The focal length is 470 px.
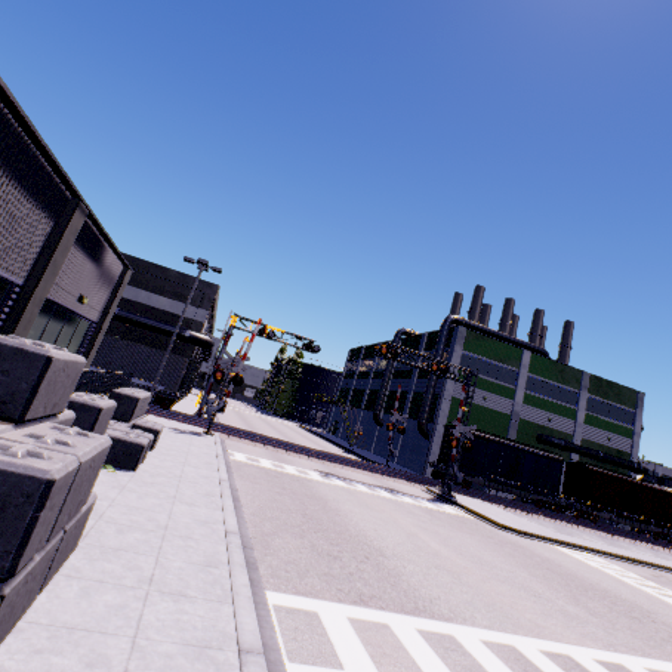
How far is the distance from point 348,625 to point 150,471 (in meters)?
8.90

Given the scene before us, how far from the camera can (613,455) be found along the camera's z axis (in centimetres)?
5127

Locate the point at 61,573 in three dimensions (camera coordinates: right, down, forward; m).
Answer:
(-3.76, 3.25, 7.45)

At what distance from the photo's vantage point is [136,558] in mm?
8661

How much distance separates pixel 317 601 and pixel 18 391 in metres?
6.40

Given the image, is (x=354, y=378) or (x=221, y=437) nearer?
(x=221, y=437)

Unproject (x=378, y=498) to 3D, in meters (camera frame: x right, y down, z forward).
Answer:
(2.35, 8.20, 25.43)

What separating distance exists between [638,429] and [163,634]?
58849 millimetres

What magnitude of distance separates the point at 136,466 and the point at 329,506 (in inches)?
299

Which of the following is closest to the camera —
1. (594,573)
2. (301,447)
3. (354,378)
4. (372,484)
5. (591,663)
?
(591,663)

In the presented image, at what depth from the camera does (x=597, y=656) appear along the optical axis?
1067 cm

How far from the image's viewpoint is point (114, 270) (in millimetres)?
19087

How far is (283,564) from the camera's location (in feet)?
36.8

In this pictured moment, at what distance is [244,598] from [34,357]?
15.8ft

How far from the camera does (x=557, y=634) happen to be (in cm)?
1143

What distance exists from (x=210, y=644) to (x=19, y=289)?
9283mm

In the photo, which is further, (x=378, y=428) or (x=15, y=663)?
(x=378, y=428)

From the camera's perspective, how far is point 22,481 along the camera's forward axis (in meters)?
4.93

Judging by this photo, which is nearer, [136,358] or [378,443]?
[136,358]

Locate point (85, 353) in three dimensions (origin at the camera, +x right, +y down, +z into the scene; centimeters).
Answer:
(-960, 53, 1961)

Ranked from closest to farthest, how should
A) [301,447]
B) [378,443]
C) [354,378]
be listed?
[301,447]
[378,443]
[354,378]

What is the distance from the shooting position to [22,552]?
4.94m

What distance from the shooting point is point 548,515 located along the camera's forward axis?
3875 centimetres
